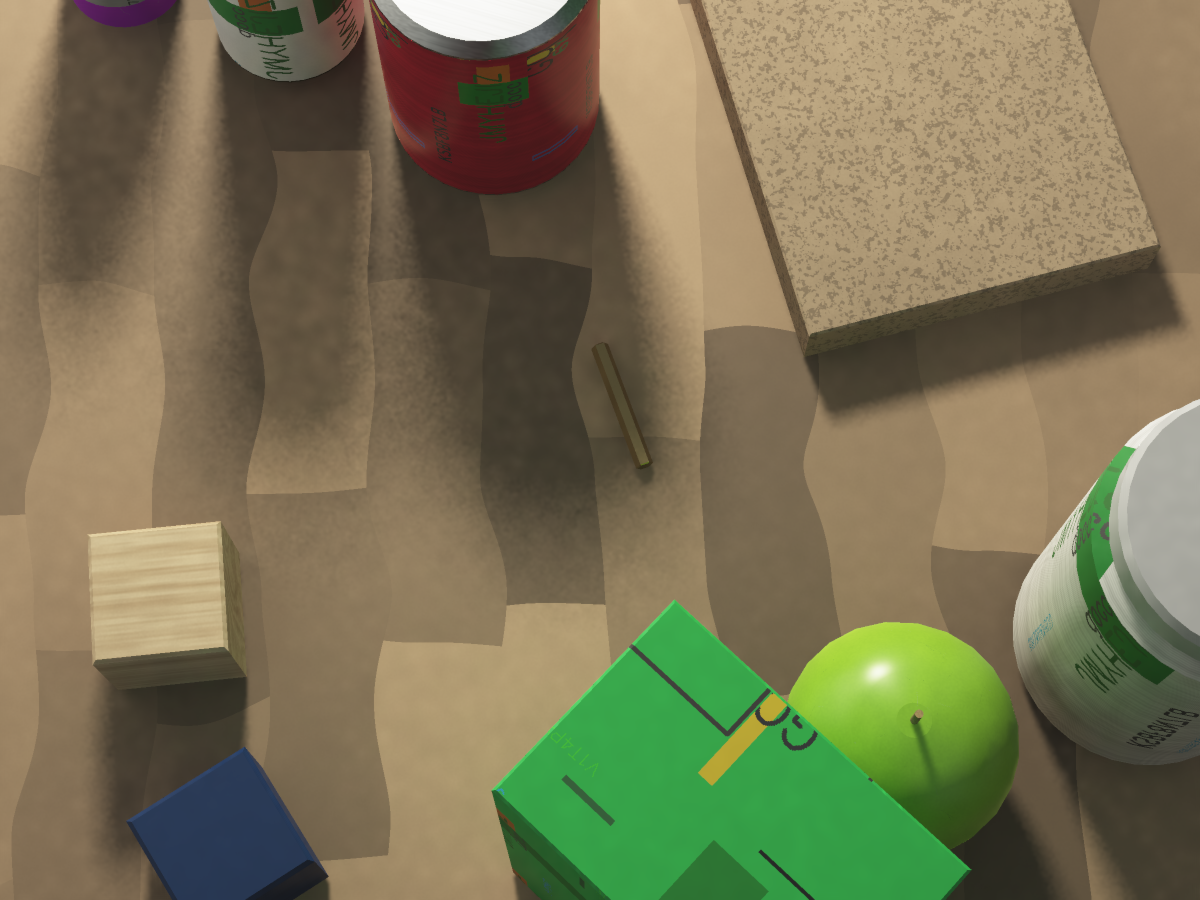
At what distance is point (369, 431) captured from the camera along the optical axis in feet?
2.49

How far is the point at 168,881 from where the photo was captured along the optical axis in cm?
67.3

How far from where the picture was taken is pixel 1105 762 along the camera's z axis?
72.7 cm

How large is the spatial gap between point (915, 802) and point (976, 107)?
0.25 meters

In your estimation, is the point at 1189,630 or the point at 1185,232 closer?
the point at 1189,630

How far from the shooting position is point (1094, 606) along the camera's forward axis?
24.70 inches

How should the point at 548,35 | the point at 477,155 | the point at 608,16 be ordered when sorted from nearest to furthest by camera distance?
the point at 548,35
the point at 477,155
the point at 608,16

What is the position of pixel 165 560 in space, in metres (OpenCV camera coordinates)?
(-0.136, 0.035, 0.702)

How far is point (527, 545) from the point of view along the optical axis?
2.453 ft

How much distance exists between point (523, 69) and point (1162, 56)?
251 mm

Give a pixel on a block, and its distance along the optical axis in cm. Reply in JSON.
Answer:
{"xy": [227, 838], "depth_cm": 67.7}

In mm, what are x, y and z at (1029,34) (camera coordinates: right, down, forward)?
(150, -145, 782)

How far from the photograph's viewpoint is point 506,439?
0.76 m

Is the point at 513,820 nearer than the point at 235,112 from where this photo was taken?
Yes

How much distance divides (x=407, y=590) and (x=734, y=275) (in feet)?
0.52

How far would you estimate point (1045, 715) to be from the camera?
0.72 m

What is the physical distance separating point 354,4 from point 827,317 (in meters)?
0.20

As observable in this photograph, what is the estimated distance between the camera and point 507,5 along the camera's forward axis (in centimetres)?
68.5
